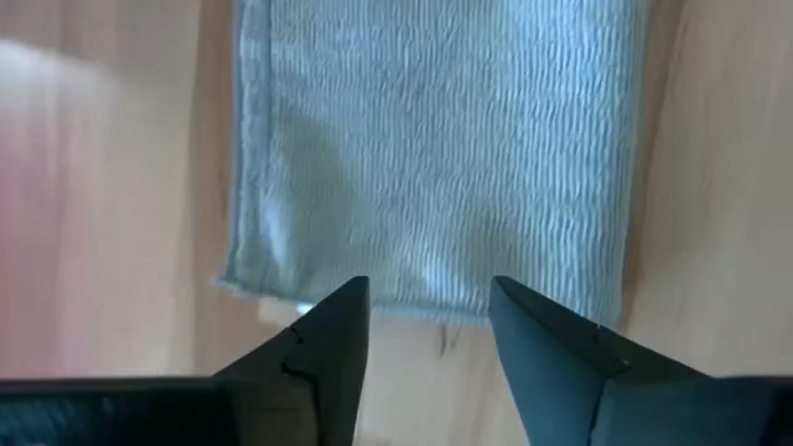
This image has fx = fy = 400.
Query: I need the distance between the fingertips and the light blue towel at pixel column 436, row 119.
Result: About 7.8cm.
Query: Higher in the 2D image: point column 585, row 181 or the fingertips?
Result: Point column 585, row 181.
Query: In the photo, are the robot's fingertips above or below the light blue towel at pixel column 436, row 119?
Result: Below.
